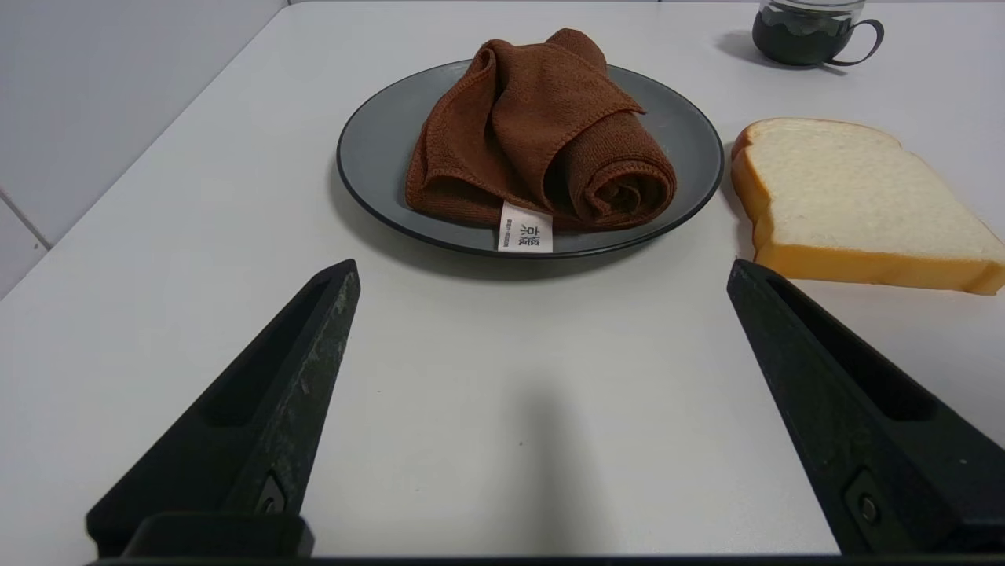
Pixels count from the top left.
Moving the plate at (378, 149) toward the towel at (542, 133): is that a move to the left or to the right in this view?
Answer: right
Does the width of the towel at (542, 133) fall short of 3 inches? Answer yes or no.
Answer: No.
